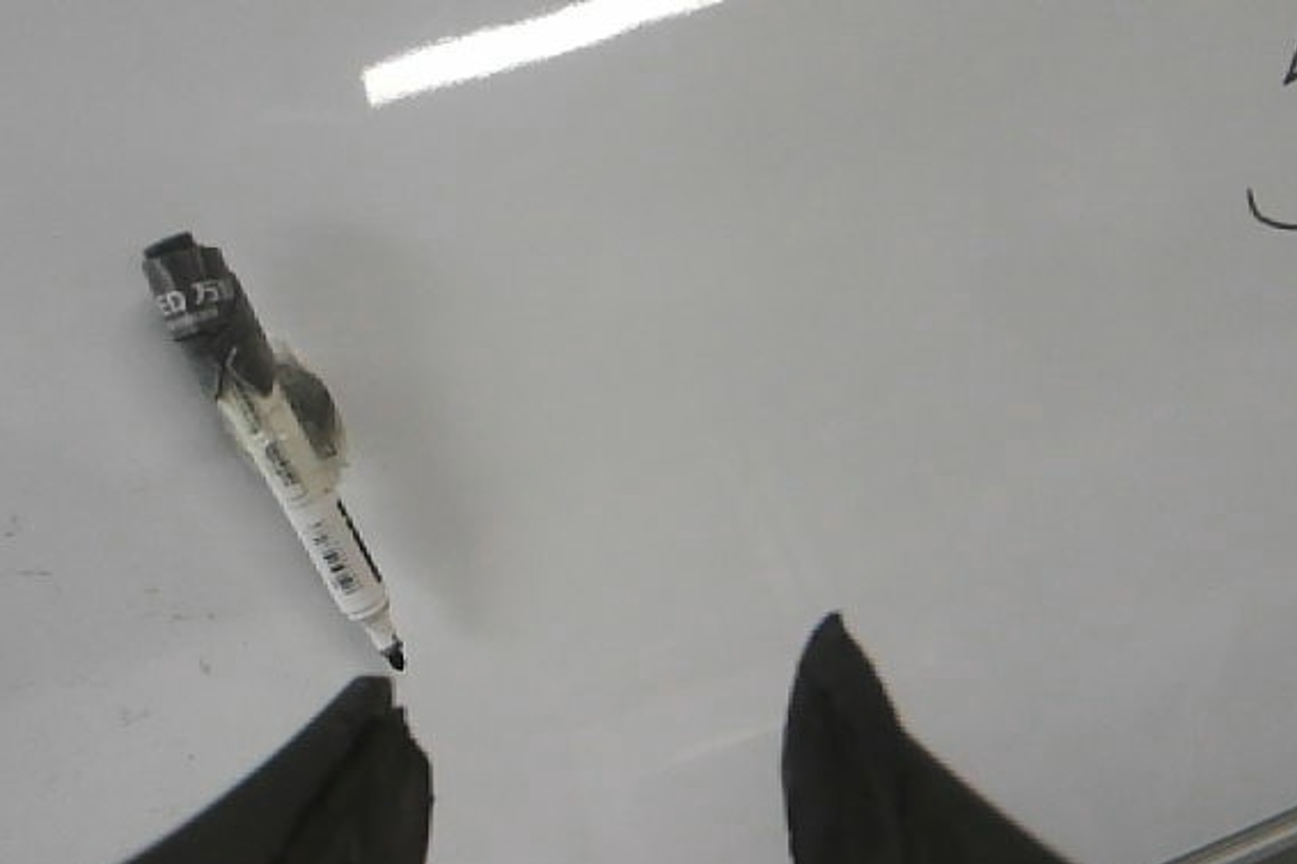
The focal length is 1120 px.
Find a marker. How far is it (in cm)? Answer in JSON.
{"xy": [278, 411], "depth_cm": 29.6}
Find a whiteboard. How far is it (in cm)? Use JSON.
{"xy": [743, 319], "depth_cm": 34.5}
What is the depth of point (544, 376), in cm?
33.6
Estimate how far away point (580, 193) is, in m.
0.322
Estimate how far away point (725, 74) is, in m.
0.322
